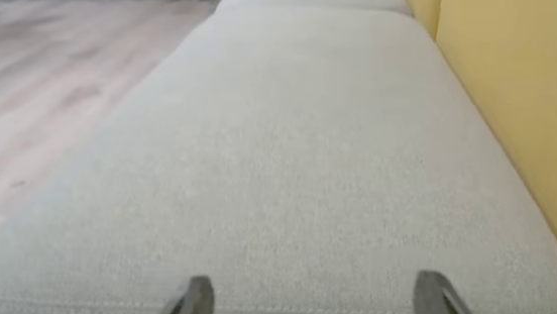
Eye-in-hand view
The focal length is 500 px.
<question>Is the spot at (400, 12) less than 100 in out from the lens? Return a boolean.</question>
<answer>True</answer>
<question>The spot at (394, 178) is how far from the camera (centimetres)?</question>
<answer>50.8</answer>
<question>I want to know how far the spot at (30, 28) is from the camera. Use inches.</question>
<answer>109.4</answer>
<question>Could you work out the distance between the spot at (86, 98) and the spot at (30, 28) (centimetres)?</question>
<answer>122.3</answer>
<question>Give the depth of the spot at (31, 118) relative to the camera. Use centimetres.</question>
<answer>166.8</answer>
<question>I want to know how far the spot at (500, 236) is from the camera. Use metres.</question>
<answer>0.437</answer>
